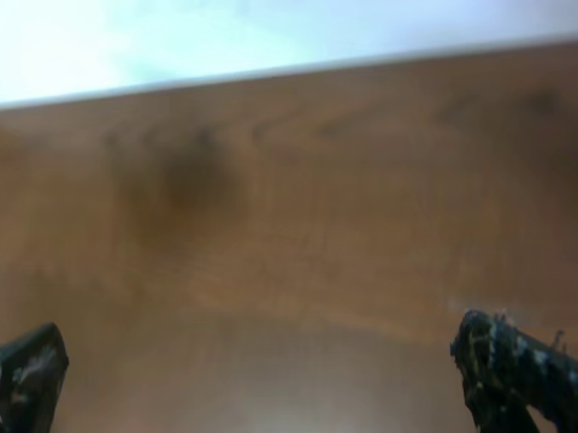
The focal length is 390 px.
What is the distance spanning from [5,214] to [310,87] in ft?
2.029

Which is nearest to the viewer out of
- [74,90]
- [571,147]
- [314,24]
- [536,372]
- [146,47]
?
[536,372]

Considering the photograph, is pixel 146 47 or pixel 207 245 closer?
pixel 207 245

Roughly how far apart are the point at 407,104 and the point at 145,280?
1.373 feet

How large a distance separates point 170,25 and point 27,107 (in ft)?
1.627

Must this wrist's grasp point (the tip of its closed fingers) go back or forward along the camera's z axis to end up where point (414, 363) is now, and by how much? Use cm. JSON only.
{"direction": "forward", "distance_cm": 29.9}

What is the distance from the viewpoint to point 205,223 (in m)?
0.534

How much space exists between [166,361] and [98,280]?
0.179 metres

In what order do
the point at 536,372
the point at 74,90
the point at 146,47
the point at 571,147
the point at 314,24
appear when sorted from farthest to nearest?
the point at 74,90 > the point at 146,47 > the point at 314,24 > the point at 571,147 > the point at 536,372

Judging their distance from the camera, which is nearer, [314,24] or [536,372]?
[536,372]

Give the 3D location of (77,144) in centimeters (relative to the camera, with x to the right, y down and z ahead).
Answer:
(-39.7, -13.5, 69.6)

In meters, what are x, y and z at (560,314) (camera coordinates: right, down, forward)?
(0.240, 0.087, 0.371)

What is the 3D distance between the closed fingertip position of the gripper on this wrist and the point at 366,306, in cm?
35.0

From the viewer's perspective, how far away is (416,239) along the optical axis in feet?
1.426

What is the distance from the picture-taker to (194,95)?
632 mm

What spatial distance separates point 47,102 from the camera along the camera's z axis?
0.782 m

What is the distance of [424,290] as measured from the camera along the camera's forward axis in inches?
16.31

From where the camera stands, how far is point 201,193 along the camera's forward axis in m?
0.555

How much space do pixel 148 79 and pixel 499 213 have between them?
568 millimetres

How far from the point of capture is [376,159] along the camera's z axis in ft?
1.587

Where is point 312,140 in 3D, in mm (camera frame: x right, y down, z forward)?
(30, -101, 524)

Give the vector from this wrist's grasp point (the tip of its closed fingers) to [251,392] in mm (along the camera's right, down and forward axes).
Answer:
(-33, 162, 339)

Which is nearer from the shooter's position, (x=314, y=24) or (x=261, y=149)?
(x=314, y=24)

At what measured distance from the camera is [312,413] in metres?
0.406

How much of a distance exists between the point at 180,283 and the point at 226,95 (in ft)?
0.979

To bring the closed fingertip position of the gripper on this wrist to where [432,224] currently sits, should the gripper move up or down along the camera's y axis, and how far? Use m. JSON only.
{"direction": "up", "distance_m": 0.026}

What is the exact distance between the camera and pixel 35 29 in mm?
583
